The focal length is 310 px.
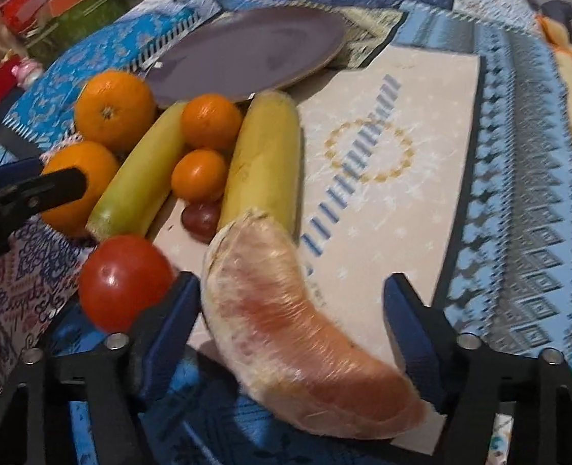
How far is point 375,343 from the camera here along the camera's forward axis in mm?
125

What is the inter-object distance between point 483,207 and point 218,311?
14.4 cm

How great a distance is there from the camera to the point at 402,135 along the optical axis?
0.591ft

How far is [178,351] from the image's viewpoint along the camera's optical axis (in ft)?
0.297

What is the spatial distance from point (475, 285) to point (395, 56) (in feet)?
0.669

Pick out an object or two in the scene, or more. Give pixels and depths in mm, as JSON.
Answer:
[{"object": "wrapped pomelo wedge", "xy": [300, 332], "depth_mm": 100}, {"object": "tomato", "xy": [124, 281], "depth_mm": 118}]

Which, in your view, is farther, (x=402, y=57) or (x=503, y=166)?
(x=402, y=57)

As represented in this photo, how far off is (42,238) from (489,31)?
463 millimetres

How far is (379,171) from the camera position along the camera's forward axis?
16.9 centimetres

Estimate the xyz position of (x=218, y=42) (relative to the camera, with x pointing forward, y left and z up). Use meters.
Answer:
(0.283, 0.072, 0.198)

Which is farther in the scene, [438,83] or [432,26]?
[432,26]

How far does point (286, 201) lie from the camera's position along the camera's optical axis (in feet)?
0.455

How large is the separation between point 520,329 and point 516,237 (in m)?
0.050

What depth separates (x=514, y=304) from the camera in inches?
4.73

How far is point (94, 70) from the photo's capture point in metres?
0.289

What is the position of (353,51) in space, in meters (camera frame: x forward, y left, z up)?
(0.244, -0.061, 0.161)

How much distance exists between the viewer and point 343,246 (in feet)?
0.490

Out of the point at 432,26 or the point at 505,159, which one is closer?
the point at 505,159
